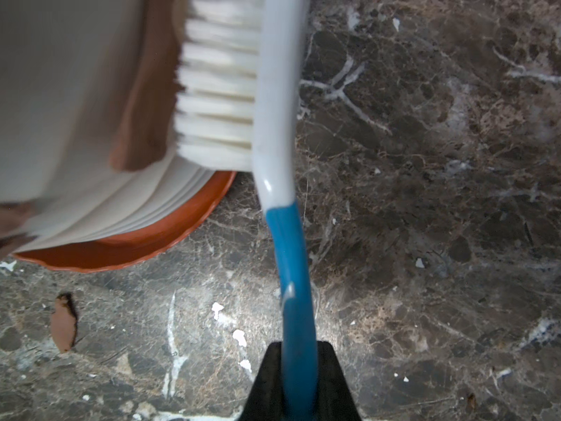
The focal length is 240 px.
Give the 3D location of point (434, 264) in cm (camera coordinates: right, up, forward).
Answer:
(11.0, -3.6, 16.0)

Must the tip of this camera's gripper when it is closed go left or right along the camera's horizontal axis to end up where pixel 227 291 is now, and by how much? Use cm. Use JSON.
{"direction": "left", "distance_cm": 4.5}

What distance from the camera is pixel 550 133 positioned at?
0.153m

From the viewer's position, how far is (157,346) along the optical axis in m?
0.175

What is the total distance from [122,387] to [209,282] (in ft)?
0.315

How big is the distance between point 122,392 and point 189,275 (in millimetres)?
94

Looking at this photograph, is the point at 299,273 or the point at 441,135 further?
the point at 441,135

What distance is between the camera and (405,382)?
6.34 inches

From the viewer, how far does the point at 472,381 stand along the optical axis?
0.516 ft

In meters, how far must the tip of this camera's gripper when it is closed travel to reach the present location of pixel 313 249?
0.079

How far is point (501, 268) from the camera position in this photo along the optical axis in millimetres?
156

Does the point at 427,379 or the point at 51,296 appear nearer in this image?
the point at 427,379

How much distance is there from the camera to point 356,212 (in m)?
0.165

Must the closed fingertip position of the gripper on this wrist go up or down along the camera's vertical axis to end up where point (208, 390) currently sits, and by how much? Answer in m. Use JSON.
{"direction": "down", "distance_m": 0.069}

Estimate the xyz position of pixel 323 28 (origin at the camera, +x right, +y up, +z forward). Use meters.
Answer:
(0.031, 0.118, 0.166)

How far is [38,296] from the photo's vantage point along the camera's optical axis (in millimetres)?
182

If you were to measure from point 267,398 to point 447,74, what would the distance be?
0.206 metres

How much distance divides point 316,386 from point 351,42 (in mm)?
189

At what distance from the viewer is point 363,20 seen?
0.536ft

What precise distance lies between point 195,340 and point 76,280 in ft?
0.313

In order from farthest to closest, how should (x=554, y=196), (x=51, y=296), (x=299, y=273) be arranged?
1. (x=51, y=296)
2. (x=554, y=196)
3. (x=299, y=273)

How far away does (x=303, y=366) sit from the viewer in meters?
0.064

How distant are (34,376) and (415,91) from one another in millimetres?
335

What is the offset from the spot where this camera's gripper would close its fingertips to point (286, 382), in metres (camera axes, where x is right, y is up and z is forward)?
(-0.005, 0.008, -0.030)

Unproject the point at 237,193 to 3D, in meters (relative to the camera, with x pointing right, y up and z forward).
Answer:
(-0.030, 0.011, 0.171)

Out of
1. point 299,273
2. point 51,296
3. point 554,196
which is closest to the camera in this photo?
point 299,273
